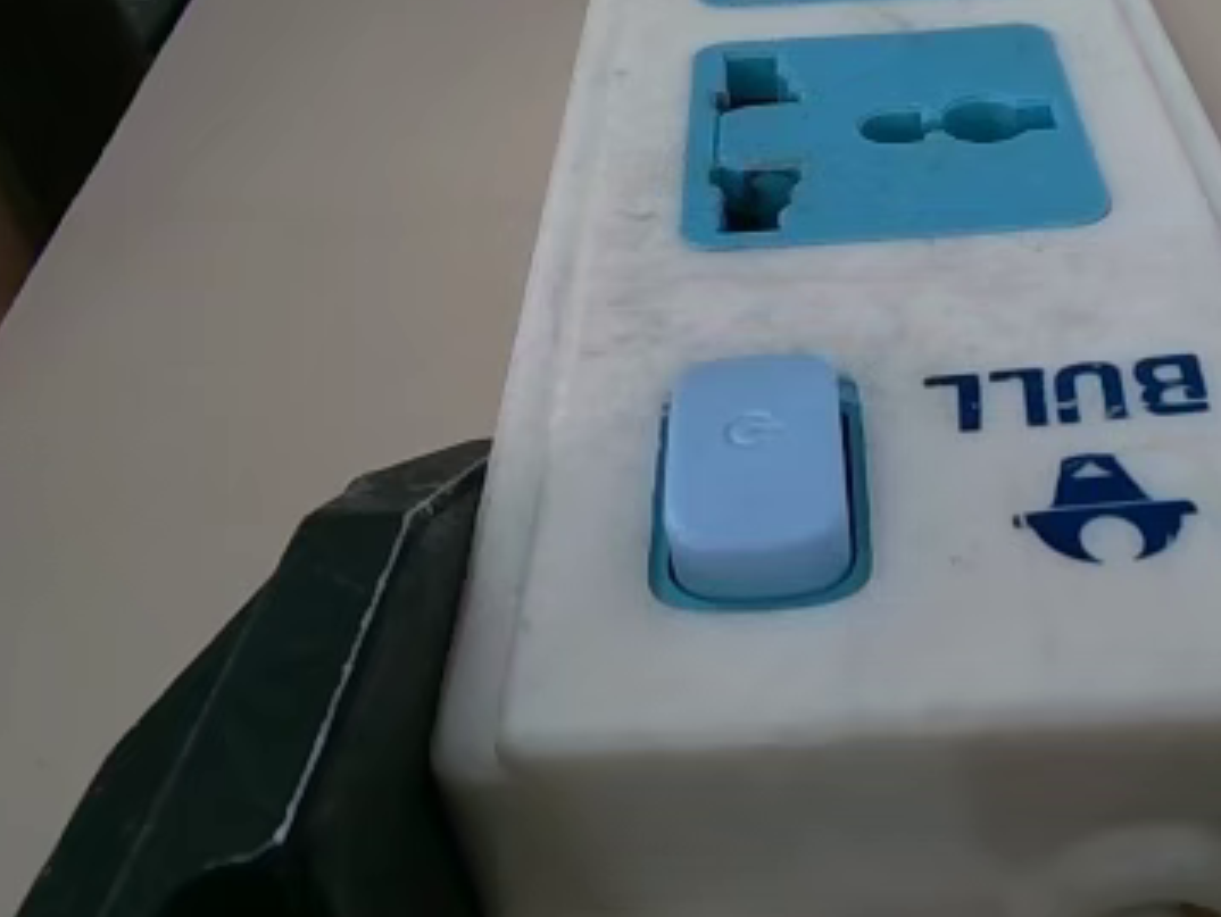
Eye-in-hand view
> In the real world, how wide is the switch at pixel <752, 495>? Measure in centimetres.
Just about 1.0 cm.
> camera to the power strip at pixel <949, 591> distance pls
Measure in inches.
2.9 in from the camera.
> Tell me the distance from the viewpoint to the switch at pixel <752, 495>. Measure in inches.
Approximately 3.0 in.
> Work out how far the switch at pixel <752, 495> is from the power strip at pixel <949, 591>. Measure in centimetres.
Looks like 1.2 cm.
